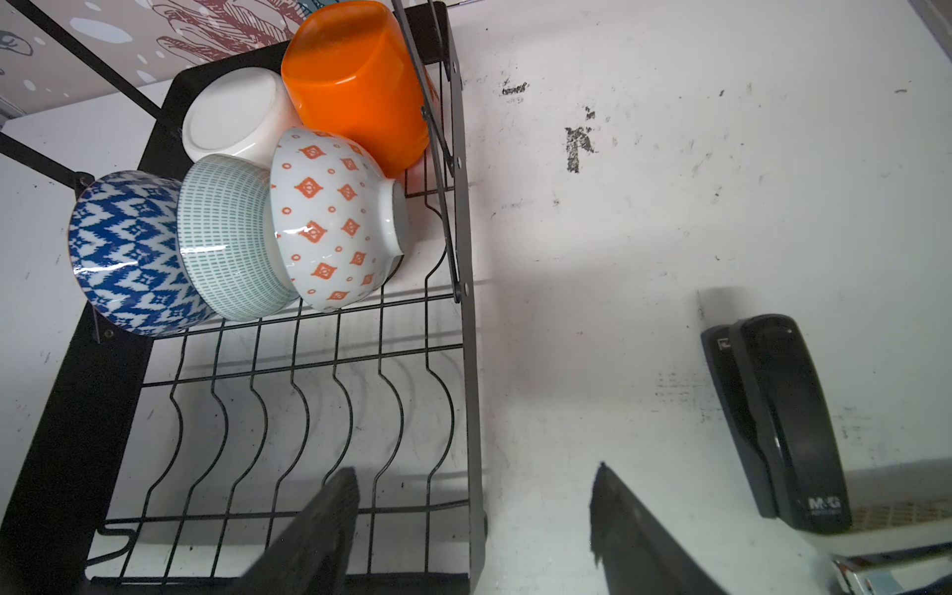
| finger alignment to the blue bowl located at [124, 244] | 21.5 centimetres left and 1.9 centimetres up |
| measured fingertip distance to the orange plastic bowl located at [348, 75] | 24.9 centimetres |
| gripper aim correction toward the white bowl located at [239, 116] | 19.3 centimetres left and 8.5 centimetres up |
| the orange-and-white patterned bowl located at [338, 207] L-R distance from jaws | 7.4 centimetres left |
| approach-axis distance from the fingertips to the white bowl located at [239, 116] | 25.3 centimetres |
| hand-cam up/down offset from the gripper axis to the orange-and-white patterned bowl located at [338, 207] | 4.3 centimetres up |
